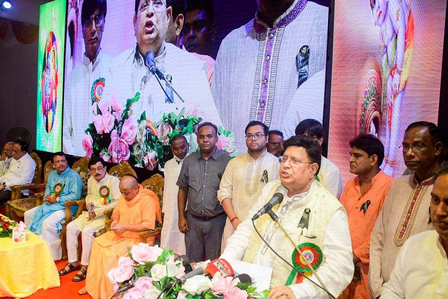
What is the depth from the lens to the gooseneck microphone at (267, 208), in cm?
156.9
